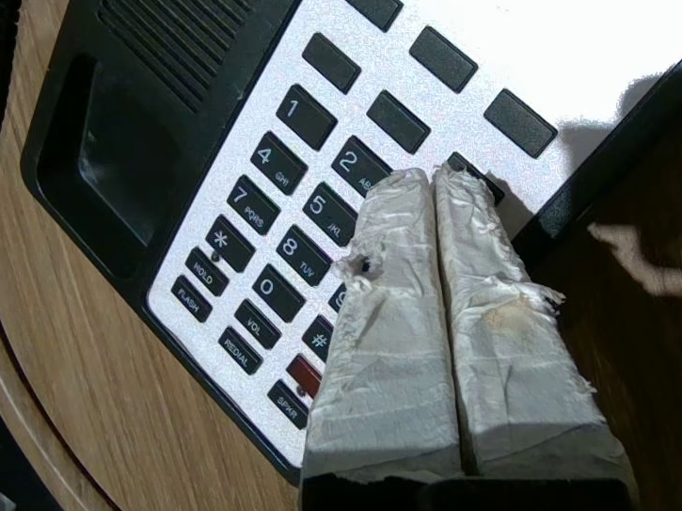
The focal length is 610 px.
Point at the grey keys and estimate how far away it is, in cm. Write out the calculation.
Pixel: (306, 119)
Opposite edges: (285, 97), (328, 137)
Apparent size = sqrt((328 - 285)^2 + (137 - 97)^2) = 59 px
Real size: about 1.6 cm
Distance = focal length * real size / apparent size = 610 * 1.6 / 59 = 16.5 cm
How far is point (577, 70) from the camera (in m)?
0.12
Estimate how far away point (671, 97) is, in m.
0.12
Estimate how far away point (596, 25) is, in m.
0.12
